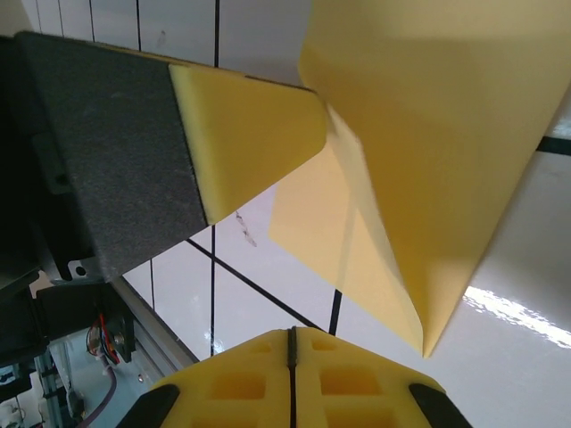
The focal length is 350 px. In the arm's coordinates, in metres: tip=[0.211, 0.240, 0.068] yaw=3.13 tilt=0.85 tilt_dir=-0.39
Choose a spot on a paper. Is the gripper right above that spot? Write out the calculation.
Paper: at (444, 91)
Where the gripper would land: (404, 288)
Error right in the image ≈ 0.013 m
Error up in the image ≈ 0.068 m
Image right, in the arm's axes = (cos(yaw), sin(yaw)) = (cos(3.13), sin(3.13)) = (-1.000, 0.012)
Image up, in the arm's axes = (-sin(yaw), cos(yaw)) = (-0.012, -1.000)
Move = error right × image right + error up × image up = 0.013 × (-1.000, 0.012) + 0.068 × (-0.012, -1.000) = (-0.014, -0.068) m
New position = tip + move = (0.211, 0.240) + (-0.014, -0.068) = (0.197, 0.172) m
Length of the move = √((-0.014)² + (-0.068)²) = 0.069 m
Lined up (within 0.02 m)? 0.069 ≥ 0.02, so no
